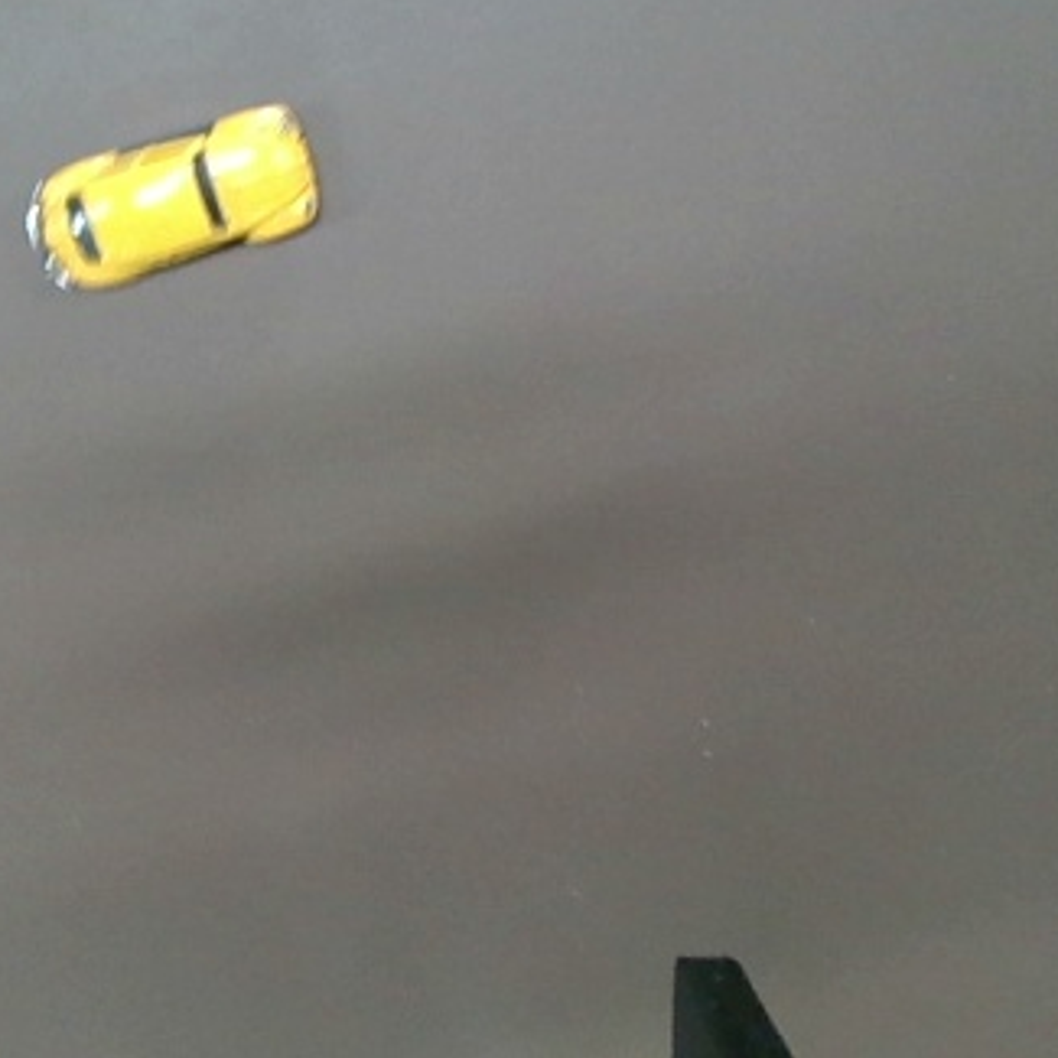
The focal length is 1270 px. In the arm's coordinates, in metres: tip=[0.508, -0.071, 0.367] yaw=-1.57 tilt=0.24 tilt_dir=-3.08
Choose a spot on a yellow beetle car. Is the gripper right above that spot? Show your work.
Yellow beetle car: pixel (131, 213)
Where the gripper would land: (343, 362)
Gap right in the image ≈ -0.076 m
Gap up in the image ≈ 0.065 m
Image right, in the arm's axes = (cos(yaw), sin(yaw)) = (cos(-1.57), sin(-1.57)) = (0.001, -1.000)
Image up, in the arm's axes = (-sin(yaw), cos(yaw)) = (1.000, 0.001)
Move = gap right * image right + gap up * image up = -0.076 * (0.001, -1.000) + 0.065 * (1.000, 0.001) = (0.065, 0.076) m
New position = tip + move = (0.508, -0.071) + (0.065, 0.076) = (0.573, 0.005) m
Length of the move = sqrt(0.065^2 + 0.076^2) = 0.100 m
Lined up (within 0.02 m)? 0.100 >= 0.02, so no
